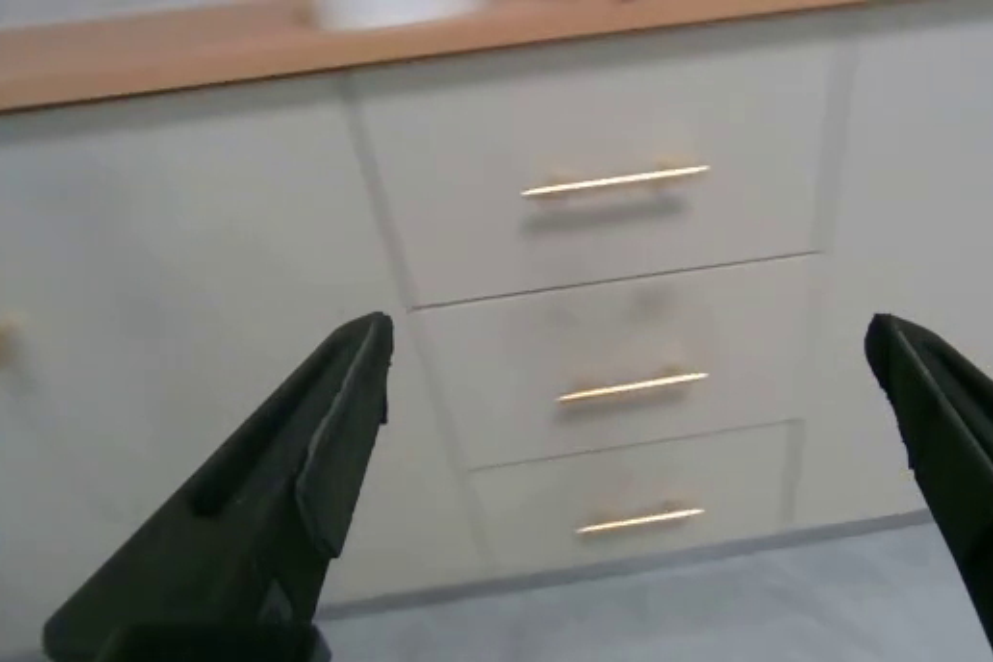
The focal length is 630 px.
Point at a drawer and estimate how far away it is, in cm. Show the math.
Location: (495, 124)
Opposite edges: (383, 189), (820, 131)
Apparent span = √((820 − 383)² + (189 − 131)²) = 441 px
Physical span ≈ 39.2 cm
Distance from the camera = focal length × physical span / apparent span = 630 × 39.2 / 441 = 56.0 cm
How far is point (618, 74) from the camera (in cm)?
50.9
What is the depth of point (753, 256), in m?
0.63
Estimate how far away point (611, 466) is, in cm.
77.2
